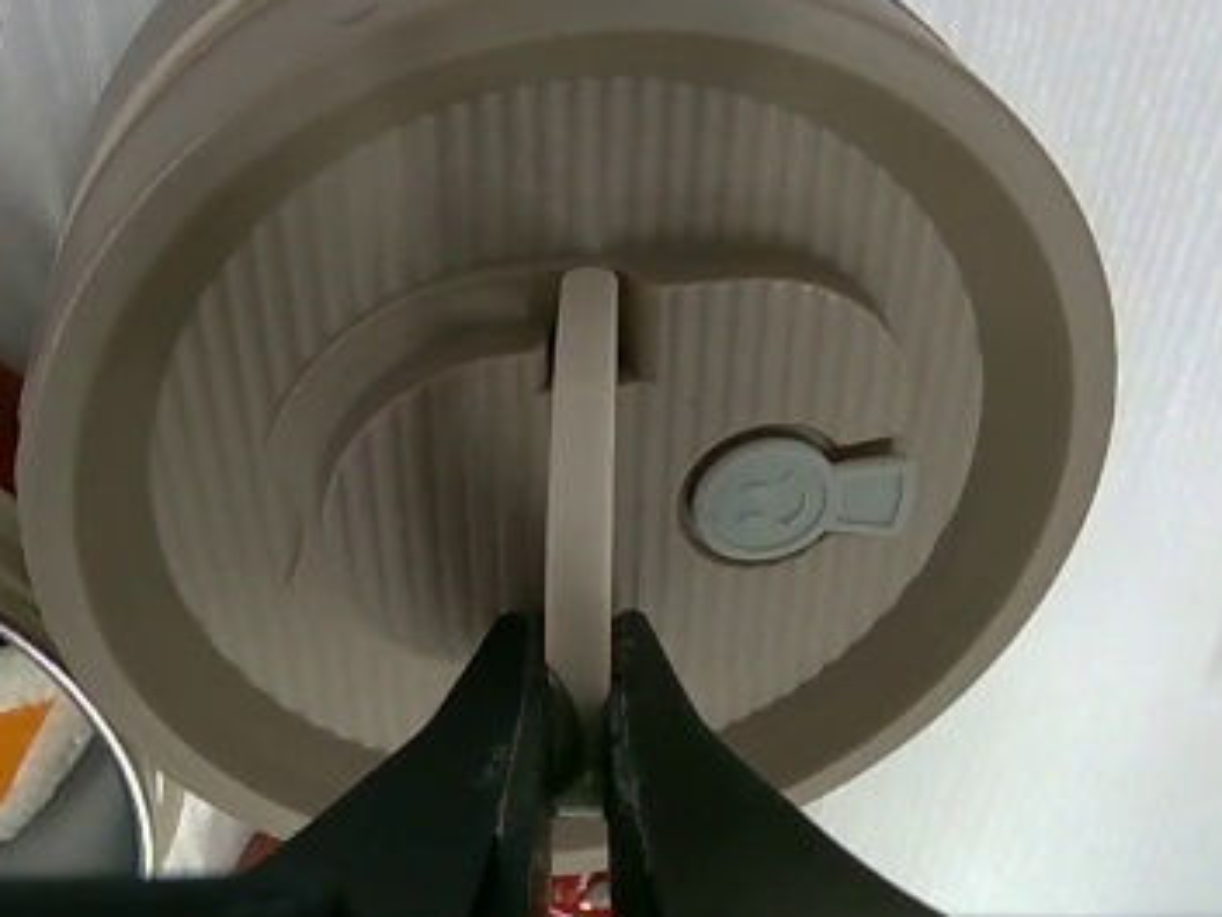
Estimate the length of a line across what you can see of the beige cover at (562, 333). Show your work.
Physical span ≈ 10.6 cm
Opposite edges: (31, 362), (1106, 304)
Apparent span = √((1106 − 31)² + (362 − 304)²) = 1077 px
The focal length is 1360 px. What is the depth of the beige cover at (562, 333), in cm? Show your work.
Depth = focal length × physical span ÷ apparent span = 1360 × 10.6 ÷ 1077 = 13.4 cm
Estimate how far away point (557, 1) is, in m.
0.115
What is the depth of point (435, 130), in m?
0.120
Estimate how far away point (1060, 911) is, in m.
0.329
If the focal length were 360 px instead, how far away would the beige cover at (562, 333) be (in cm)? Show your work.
Depth = focal length × physical span ÷ apparent span = 360 × 10.6 ÷ 1077 = 3.5 cm
